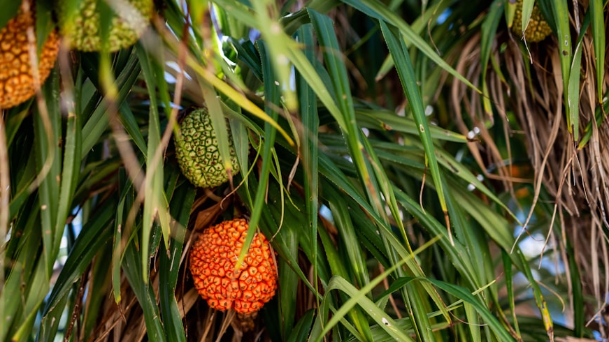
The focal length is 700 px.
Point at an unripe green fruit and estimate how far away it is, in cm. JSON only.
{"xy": [90, 15], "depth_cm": 118.9}
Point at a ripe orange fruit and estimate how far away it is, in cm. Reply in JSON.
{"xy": [9, 65], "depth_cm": 118.5}
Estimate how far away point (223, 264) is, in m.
1.514
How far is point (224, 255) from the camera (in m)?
1.521
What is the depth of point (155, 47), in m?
1.244
